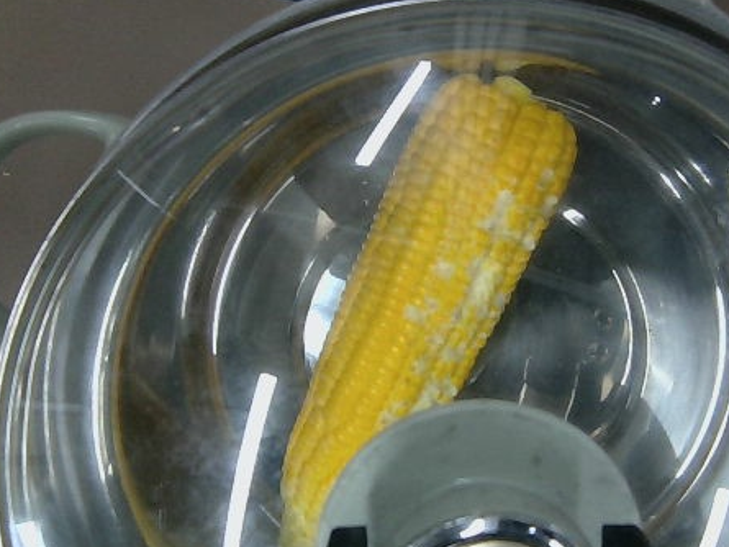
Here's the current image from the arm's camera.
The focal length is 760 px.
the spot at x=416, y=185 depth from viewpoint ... 22.7 centimetres
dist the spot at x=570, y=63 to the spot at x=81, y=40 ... 21.2 centimetres
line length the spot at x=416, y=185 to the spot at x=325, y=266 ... 6.3 centimetres
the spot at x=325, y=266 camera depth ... 27.8 centimetres
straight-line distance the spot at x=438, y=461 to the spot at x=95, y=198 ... 10.6 centimetres
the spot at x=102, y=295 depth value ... 20.9 centimetres
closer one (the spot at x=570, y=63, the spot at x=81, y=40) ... the spot at x=570, y=63
